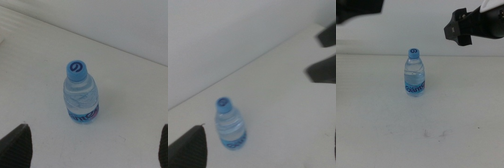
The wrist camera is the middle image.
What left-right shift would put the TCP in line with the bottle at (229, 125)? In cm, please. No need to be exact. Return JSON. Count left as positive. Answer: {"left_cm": 7}
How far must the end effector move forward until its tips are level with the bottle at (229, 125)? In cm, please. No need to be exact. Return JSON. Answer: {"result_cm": 27}
